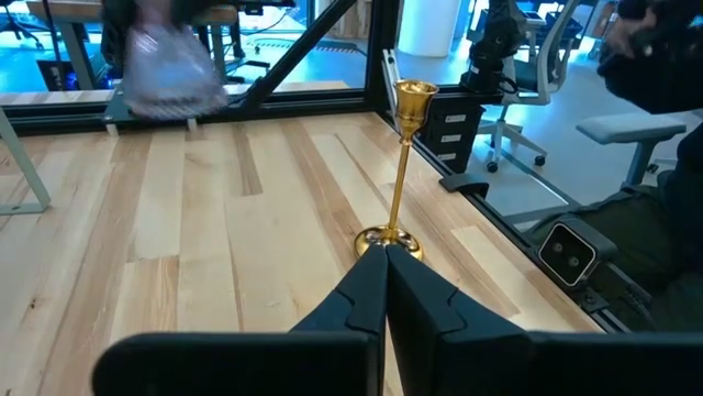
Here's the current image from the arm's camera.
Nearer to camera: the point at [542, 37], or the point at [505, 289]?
point at [505, 289]
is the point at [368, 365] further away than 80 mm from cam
no
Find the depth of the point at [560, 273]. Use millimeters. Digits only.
319
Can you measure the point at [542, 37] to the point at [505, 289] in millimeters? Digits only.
2282
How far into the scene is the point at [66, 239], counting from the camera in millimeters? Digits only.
334
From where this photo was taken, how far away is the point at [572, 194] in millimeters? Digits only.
2104
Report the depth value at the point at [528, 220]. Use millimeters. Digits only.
1861
